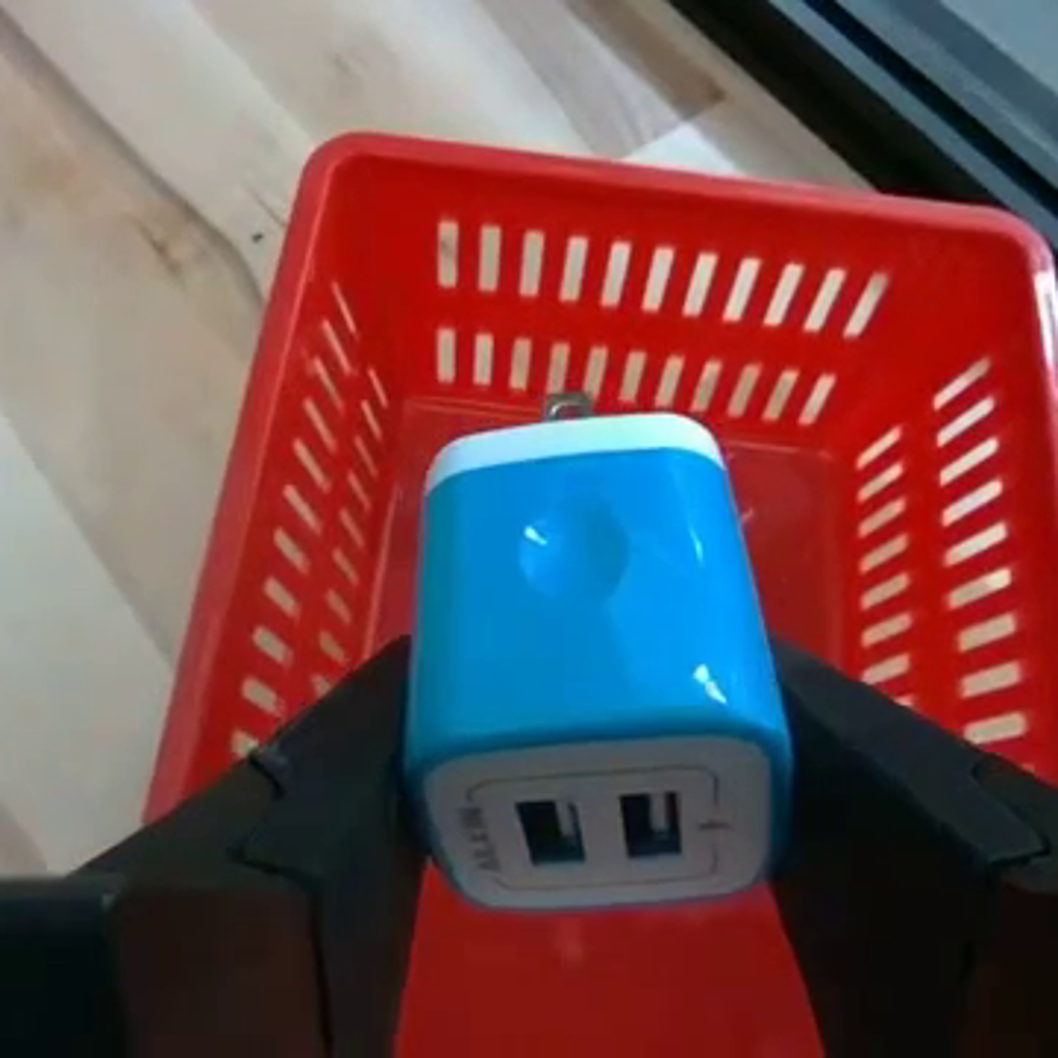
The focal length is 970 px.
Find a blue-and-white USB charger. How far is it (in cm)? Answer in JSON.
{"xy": [589, 662], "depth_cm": 8.0}
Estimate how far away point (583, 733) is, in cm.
7.6
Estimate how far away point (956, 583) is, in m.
0.15
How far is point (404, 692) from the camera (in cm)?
8.9
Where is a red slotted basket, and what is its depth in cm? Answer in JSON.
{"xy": [695, 324], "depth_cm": 16.6}
